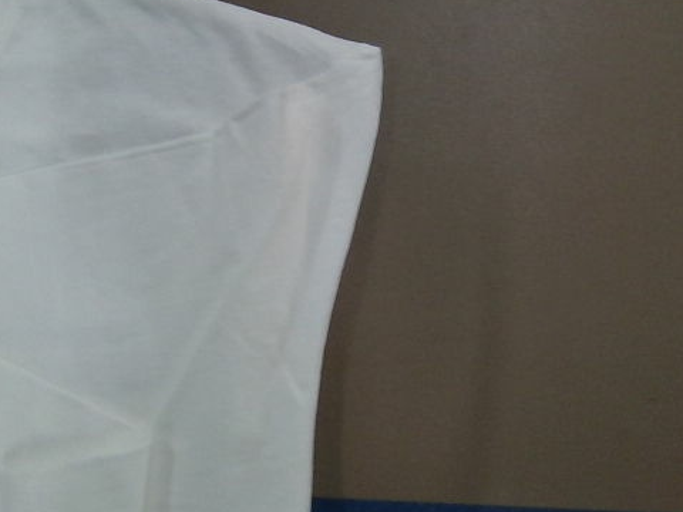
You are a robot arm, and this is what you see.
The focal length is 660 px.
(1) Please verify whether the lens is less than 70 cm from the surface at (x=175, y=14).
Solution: Yes.
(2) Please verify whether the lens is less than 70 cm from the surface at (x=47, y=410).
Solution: Yes.
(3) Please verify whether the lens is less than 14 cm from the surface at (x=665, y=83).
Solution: No.
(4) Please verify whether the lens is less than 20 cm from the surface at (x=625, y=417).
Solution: No.
